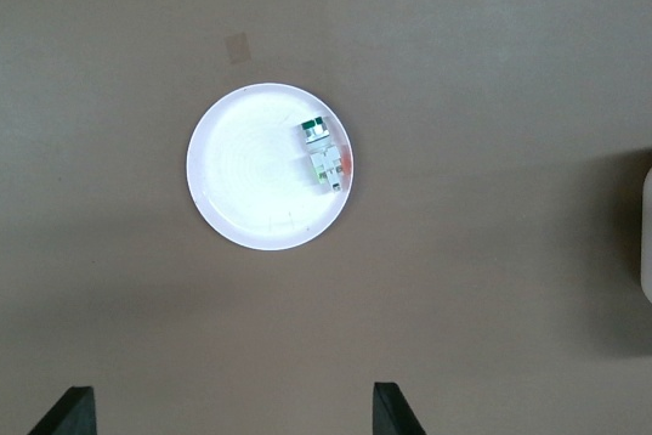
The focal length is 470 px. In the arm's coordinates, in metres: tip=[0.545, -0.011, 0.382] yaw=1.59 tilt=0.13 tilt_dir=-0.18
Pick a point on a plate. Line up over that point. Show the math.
Plate: at (256, 190)
Going straight down, the gripper lands at: (266, 199)
Gap right in the image: about -0.011 m
Gap up in the image: about 0.010 m
Image right, in the arm's axes = (cos(yaw), sin(yaw)) = (cos(1.59), sin(1.59)) = (-0.019, 1.000)
Image up, in the arm's axes = (-sin(yaw), cos(yaw)) = (-1.000, -0.019)
Move = gap right * image right + gap up * image up = -0.011 * (-0.019, 1.000) + 0.010 * (-1.000, -0.019) = (-0.010, -0.011) m
New position = tip + move = (0.545, -0.011) + (-0.010, -0.011) = (0.535, -0.022) m
Distance to move = sqrt((-0.010)^2 + (-0.011)^2) = 0.015 m
Lined up before moving (within 0.02 m)? 0.015 < 0.02, so yes
